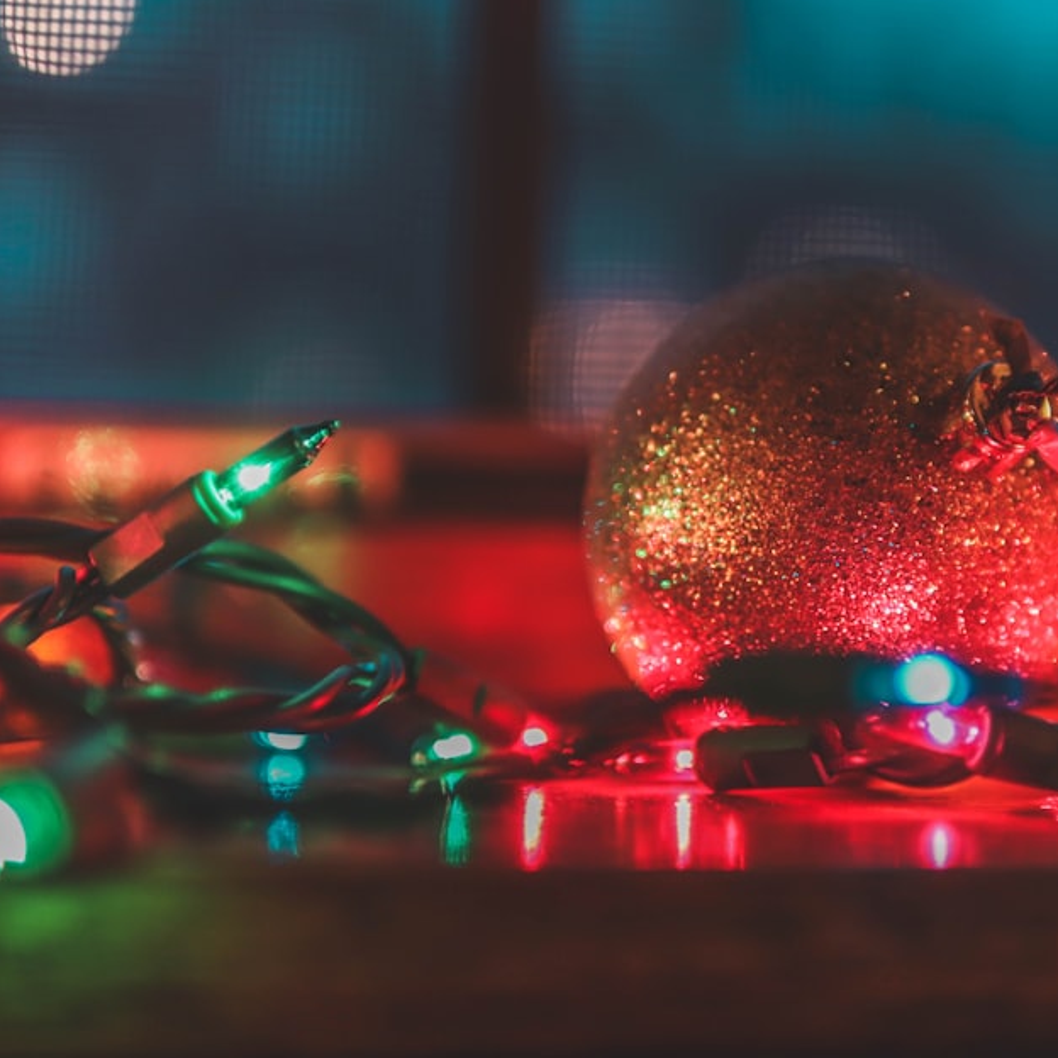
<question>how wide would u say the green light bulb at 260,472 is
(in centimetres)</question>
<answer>Roughly 0.5 cm.</answer>
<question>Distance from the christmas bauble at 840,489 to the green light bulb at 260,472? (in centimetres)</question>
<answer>That's roughly 6.5 cm.</answer>
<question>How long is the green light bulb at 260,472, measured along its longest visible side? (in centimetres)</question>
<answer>It's about 1.8 cm long.</answer>
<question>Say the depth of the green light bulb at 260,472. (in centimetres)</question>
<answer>Roughly 23.1 cm.</answer>
